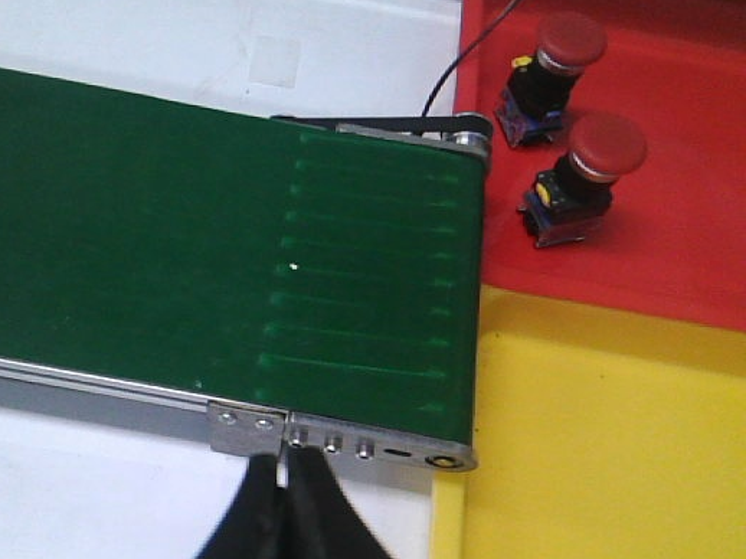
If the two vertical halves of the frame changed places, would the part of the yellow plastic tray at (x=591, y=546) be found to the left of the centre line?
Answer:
Yes.
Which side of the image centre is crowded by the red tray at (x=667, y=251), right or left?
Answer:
Right.
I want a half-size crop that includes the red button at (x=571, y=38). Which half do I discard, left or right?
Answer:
Left.
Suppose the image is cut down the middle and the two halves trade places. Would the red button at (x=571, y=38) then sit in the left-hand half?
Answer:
Yes.
